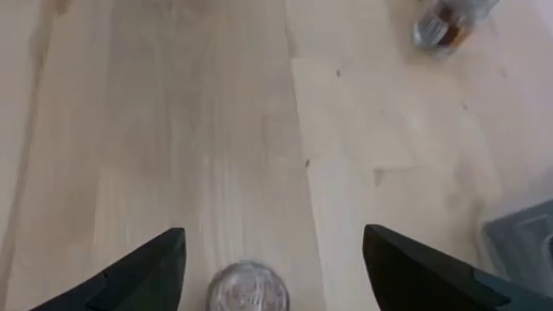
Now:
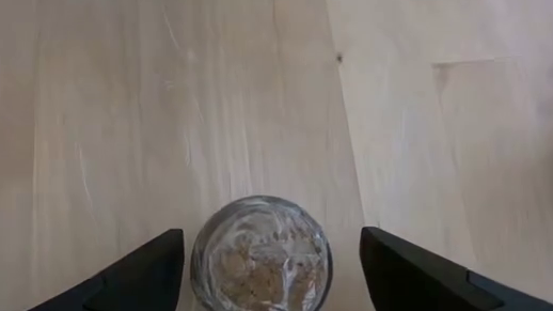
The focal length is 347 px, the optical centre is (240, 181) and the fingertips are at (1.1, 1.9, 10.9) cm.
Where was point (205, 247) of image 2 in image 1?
[214, 292]
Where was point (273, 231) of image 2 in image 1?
[254, 283]
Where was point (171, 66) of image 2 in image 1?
[192, 168]
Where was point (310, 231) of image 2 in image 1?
[275, 284]
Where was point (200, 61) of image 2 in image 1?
[212, 164]
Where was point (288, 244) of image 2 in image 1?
[262, 291]
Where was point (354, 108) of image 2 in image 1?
[317, 198]
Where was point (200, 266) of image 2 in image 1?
[210, 304]
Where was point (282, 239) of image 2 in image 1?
[259, 288]
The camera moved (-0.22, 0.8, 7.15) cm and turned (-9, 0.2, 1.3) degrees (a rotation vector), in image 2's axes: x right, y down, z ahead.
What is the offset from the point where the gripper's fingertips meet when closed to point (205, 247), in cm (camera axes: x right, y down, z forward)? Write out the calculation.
Same point in image 1: (214, 292)
Lens distortion: small
Corrected for the turn = (214, 292) rotated by (9, -0.2, -1.3) degrees = (216, 235)
Parallax in y = 235 - 247 = -12 px
Pixels from centre = 235 - 181 = 54 px
Depth = (focal length * move down - pixels from centre * move ahead) / parallax = (347 * 0.8 - 54 * 7.15) / (-12) = (277.6 - 386.1) / (-12) = -108.5 / (-12) = 9.0 cm
Right of the camera = (x - centre x) * depth / focal length = (205 - 240) * 9.0 / 347 = -0.9 cm
Down from the camera = (y - centre y) * depth / focal length = (247 - 181) * 9.0 / 347 = 1.7 cm
Offset = (right, down, depth) - fingertips = (-0.9, 1.7, 9.0) - (1.1, 1.9, 10.9) = (-2.0, -0.2, -1.9) cm
Between the fingers? yes
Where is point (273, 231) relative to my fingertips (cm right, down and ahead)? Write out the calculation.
Same point in image 1: (254, 283)
Lens distortion: small
Corrected for the turn = (254, 283) rotated by (9, -0.2, -1.3) degrees = (254, 226)
Parallax in x = 254 - 273 = -19 px
Pixels from centre = 254 - 240 = 14 px
Depth = (focal length * move right - pixels from centre * move ahead) / parallax = (347 * (-0.22) - 14 * 7.15) / (-19) = (-76.34 - 100.1) / (-19) = -176.44 / (-19) = 9.3 cm
Right of the camera = (x - centre x) * depth / focal length = (273 - 240) * 9.3 / 347 = 0.9 cm
Down from the camera = (y - centre y) * depth / focal length = (231 - 181) * 9.3 / 347 = 1.3 cm
Offset = (right, down, depth) - fingertips = (0.9, 1.3, 9.3) - (1.1, 1.9, 10.9) = (-0.2, -0.6, -1.6) cm
Between the fingers? maybe
